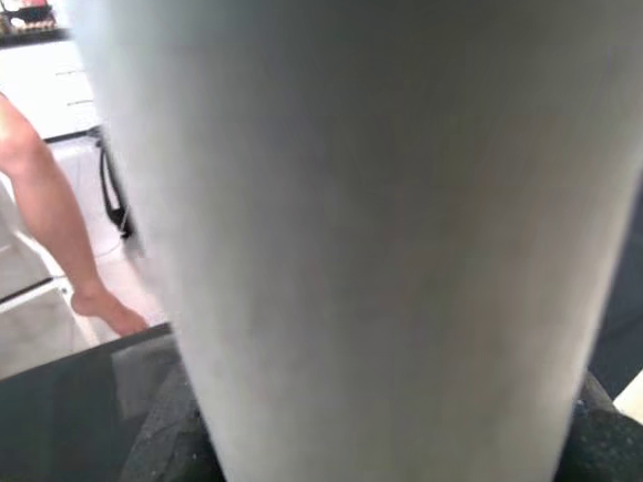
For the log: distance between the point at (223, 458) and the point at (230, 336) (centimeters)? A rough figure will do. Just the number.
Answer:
2
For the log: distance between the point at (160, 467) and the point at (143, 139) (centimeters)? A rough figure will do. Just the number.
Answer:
4
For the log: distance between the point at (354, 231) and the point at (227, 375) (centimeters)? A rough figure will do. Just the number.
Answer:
3
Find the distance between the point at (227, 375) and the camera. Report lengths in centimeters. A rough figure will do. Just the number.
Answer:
6
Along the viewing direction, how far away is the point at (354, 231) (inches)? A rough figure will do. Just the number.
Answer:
2
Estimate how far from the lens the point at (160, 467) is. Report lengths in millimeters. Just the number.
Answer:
62
